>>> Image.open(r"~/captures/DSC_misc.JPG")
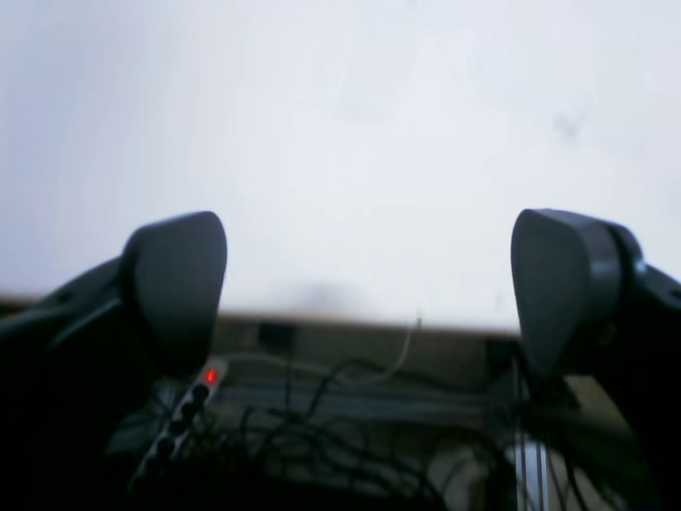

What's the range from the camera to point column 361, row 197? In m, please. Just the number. 0.214
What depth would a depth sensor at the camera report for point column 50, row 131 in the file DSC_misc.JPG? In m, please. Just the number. 0.261
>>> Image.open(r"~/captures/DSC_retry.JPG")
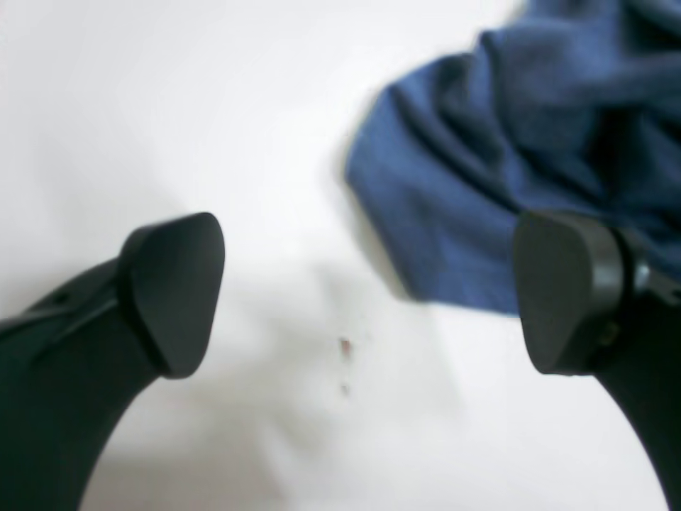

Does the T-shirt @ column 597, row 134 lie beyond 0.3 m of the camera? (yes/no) No
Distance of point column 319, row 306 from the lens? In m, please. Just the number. 0.190
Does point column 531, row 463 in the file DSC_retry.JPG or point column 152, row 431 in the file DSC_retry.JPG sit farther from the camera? point column 152, row 431 in the file DSC_retry.JPG
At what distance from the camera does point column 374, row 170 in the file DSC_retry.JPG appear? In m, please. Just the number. 0.198
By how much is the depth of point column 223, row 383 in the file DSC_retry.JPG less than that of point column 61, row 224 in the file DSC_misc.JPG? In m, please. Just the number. 0.057
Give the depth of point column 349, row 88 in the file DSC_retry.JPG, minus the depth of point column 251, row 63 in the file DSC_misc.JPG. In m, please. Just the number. -0.043
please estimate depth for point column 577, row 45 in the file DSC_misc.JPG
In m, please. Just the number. 0.213
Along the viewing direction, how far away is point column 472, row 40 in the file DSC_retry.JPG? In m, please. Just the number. 0.206
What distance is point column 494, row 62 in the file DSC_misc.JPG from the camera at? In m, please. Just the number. 0.222
